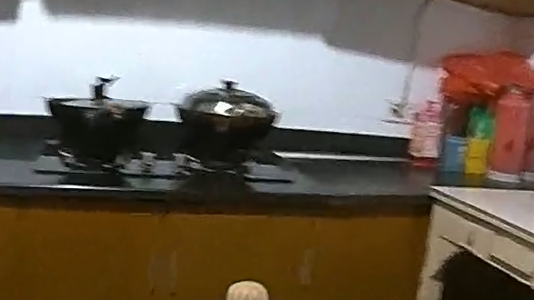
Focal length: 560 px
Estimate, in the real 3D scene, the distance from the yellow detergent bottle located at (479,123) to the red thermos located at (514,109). About 22 centimeters.
